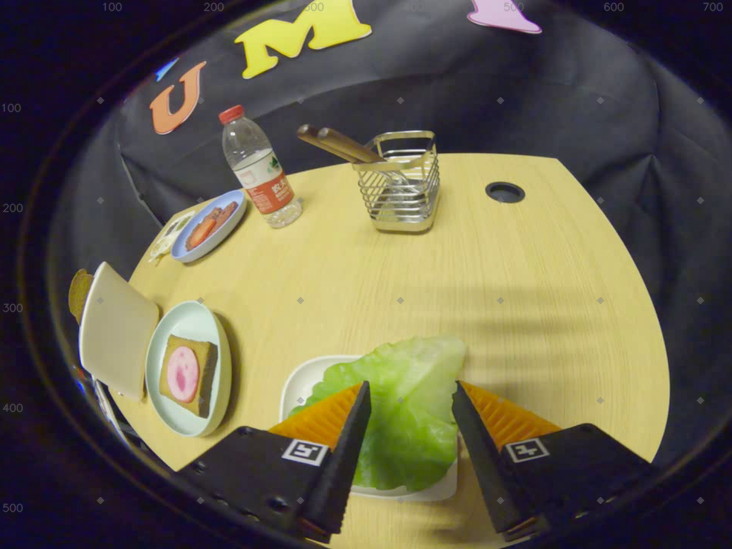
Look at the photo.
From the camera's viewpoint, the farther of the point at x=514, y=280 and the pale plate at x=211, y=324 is the pale plate at x=211, y=324.
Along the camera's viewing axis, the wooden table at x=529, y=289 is 18.0 cm out.
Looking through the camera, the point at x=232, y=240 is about 38.8 cm away.
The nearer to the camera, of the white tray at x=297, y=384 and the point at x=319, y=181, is the white tray at x=297, y=384.
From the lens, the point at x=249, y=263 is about 32.2 cm away.
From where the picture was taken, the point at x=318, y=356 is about 19.9 cm away.
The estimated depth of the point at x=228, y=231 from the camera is 38.6 cm.
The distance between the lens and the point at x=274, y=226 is 35.6 cm.
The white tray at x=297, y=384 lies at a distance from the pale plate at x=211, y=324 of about 13.9 cm.
